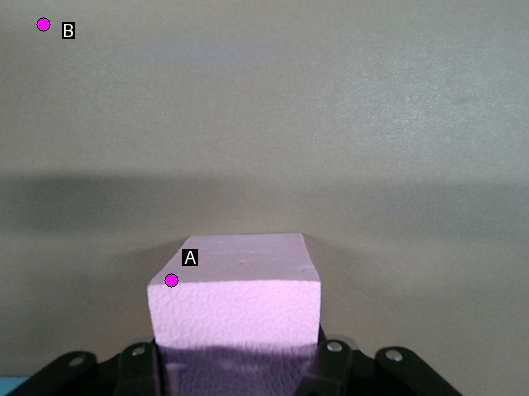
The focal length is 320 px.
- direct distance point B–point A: 15 cm
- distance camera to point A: 11 cm
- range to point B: 16 cm
